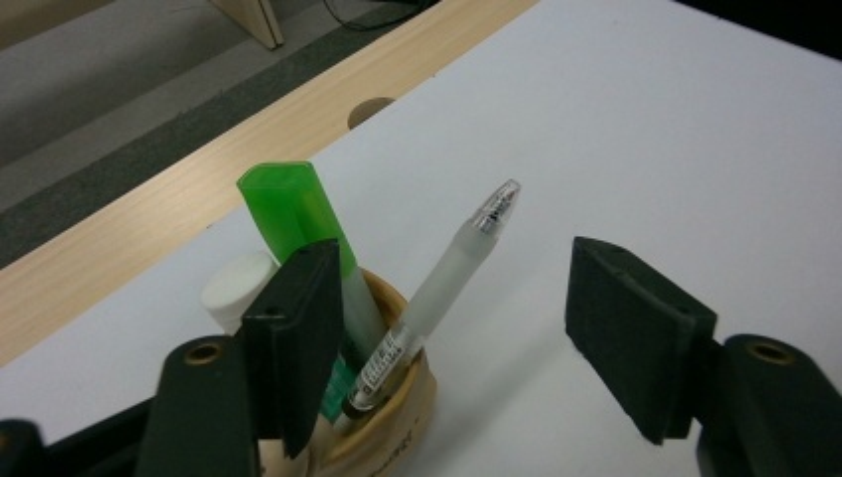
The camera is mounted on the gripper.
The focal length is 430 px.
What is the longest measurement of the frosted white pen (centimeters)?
It comes to about 9.5 centimetres.

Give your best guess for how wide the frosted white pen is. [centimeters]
Somewhere near 1.1 centimetres.

